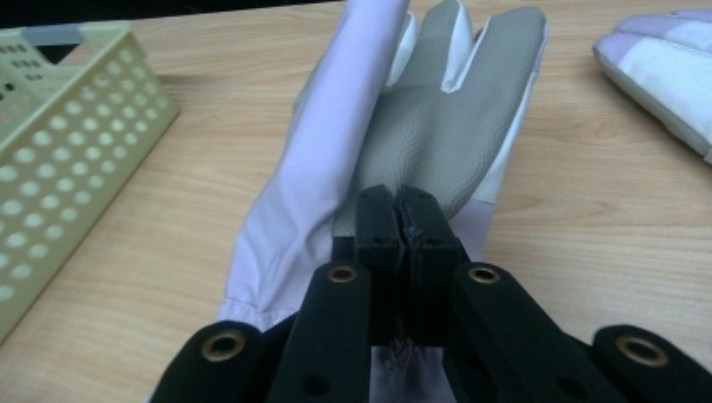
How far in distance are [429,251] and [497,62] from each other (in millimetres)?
98

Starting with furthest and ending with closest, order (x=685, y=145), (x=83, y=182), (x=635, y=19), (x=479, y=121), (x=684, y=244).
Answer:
(x=83, y=182), (x=635, y=19), (x=685, y=145), (x=684, y=244), (x=479, y=121)

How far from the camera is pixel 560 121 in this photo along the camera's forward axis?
0.782 feet

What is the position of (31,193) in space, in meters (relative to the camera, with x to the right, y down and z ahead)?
(-0.210, -0.005, 0.235)

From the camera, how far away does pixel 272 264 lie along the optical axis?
13.4cm

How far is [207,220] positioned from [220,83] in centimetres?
16.8

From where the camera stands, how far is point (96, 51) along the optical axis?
316 millimetres

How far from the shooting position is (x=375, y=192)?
4.52 inches

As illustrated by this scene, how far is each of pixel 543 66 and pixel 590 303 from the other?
18.3 centimetres

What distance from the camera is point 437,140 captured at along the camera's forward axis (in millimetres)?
142

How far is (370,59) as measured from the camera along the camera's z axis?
132 mm

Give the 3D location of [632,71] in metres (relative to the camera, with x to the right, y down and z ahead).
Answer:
(0.165, -0.077, 0.216)

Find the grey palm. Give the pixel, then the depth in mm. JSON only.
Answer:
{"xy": [437, 126], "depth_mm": 144}

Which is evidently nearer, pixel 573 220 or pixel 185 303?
pixel 573 220

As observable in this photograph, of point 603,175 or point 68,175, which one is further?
point 68,175

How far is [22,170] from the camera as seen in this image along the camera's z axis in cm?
22.8

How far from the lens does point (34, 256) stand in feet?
0.791

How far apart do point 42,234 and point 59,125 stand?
0.075 m
